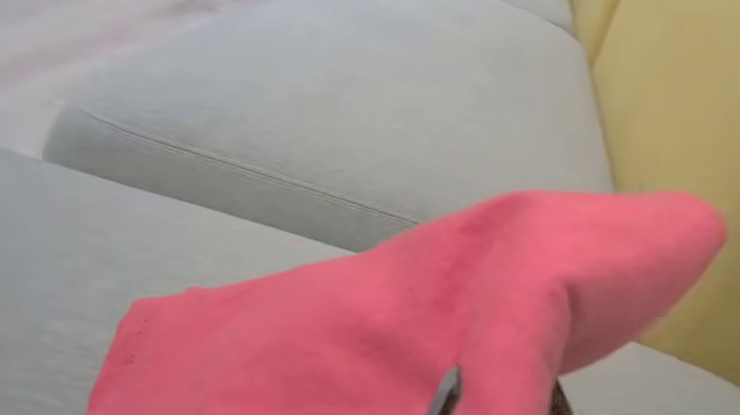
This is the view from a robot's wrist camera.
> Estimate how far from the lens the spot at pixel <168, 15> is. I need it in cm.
187.0 cm
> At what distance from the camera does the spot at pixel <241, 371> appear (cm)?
12.9 cm
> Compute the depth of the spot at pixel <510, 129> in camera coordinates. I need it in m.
0.674 m
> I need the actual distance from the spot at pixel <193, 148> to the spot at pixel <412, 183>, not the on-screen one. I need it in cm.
18.5 cm
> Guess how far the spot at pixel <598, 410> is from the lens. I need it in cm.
29.3 cm
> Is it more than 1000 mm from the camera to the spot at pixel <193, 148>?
nope
